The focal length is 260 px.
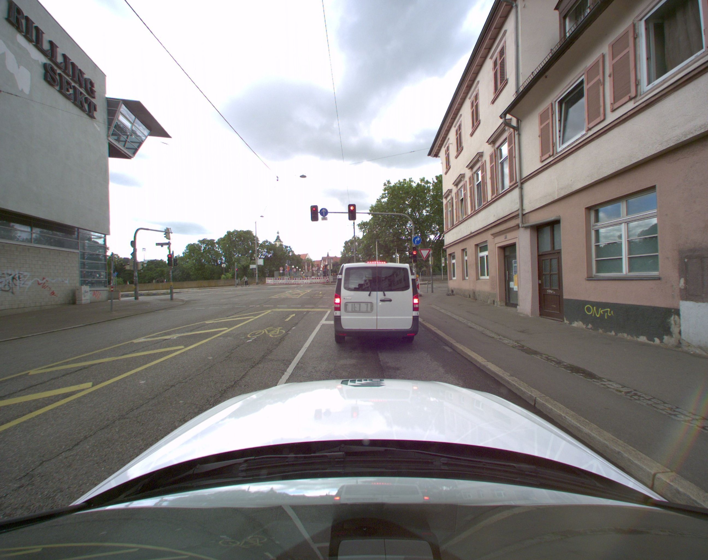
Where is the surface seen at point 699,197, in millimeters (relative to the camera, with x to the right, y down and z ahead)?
(5855, -1384, 4561)

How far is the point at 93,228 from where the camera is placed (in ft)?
54.9

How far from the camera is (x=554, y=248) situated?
8.27 meters

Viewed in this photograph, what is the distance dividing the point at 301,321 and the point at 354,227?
38426mm

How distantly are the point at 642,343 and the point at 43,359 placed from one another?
11899 mm

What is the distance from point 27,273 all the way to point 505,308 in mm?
23195

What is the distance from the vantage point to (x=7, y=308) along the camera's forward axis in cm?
1263

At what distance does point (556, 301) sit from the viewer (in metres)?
8.28

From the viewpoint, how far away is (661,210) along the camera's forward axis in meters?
5.12

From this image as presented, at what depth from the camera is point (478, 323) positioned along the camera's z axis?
816 centimetres

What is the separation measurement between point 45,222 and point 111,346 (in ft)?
50.4

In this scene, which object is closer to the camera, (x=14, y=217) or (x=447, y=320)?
(x=447, y=320)

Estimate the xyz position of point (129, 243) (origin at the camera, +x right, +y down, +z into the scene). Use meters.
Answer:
(-18.10, -2.73, 20.91)

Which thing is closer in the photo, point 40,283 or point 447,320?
point 447,320

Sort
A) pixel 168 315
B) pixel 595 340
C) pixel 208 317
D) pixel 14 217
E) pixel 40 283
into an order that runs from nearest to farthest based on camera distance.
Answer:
pixel 595 340 → pixel 208 317 → pixel 168 315 → pixel 14 217 → pixel 40 283

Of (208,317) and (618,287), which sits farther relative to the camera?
(208,317)

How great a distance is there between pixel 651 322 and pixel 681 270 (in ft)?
3.74

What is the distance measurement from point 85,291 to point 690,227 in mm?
26063

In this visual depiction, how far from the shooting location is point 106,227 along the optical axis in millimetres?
17929

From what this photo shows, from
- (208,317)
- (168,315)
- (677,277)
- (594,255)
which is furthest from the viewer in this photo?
(168,315)

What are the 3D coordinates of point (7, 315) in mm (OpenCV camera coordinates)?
(-16777, 1746, 12652)

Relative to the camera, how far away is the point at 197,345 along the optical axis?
20.2ft

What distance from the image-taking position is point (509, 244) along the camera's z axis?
10460mm
